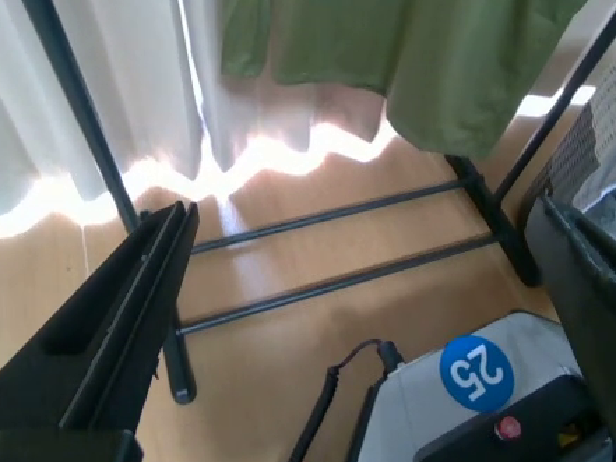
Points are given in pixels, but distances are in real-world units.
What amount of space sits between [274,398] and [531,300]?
0.583 meters

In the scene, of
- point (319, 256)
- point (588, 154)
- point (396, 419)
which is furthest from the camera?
point (319, 256)

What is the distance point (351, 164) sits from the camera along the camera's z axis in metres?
1.107

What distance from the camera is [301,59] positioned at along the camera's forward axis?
61.3cm

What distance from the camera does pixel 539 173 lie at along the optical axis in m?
1.011

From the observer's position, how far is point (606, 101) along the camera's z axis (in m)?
0.742

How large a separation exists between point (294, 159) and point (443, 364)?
23.42 inches

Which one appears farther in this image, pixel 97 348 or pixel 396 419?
pixel 396 419

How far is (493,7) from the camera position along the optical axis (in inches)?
17.73

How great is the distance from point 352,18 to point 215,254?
568 millimetres

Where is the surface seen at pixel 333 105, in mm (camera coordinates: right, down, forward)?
(49, -263, 951)

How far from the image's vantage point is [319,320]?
0.907 metres

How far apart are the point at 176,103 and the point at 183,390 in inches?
19.95

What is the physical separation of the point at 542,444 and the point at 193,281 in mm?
668

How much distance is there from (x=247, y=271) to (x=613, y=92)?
73.8 centimetres

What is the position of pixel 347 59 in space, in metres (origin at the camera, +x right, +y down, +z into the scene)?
(0.051, -0.233, 0.617)

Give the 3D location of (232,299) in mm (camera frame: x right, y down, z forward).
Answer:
(-156, 138, 923)

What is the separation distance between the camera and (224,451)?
2.491 feet

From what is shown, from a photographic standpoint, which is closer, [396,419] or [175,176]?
[396,419]

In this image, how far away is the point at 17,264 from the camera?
95.8 centimetres

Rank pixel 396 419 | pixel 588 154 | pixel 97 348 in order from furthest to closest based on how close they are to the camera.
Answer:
pixel 588 154 > pixel 396 419 > pixel 97 348

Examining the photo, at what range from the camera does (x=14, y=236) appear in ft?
3.253

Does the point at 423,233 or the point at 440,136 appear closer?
the point at 440,136
